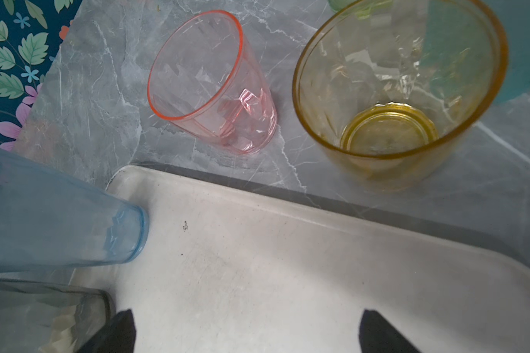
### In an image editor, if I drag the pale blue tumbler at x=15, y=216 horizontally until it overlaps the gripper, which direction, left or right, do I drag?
right

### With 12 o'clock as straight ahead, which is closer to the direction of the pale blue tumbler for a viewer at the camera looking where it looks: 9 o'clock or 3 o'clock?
9 o'clock

